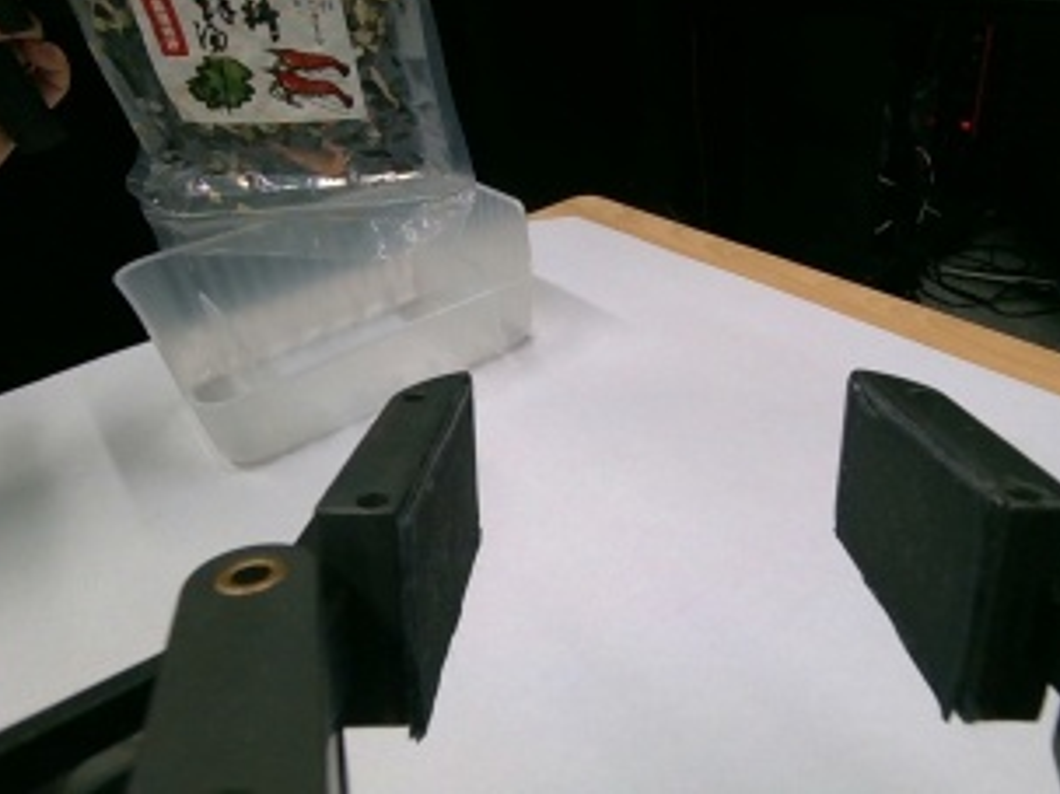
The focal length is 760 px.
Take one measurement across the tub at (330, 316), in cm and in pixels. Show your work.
Physical span ~ 23.7 cm
Edges: (171, 374), (525, 232)
Apparent span = sqrt((525 - 171)**2 + (374 - 232)**2) = 381 px
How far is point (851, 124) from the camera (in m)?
1.606
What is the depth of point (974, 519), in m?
0.072
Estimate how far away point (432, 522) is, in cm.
7.8
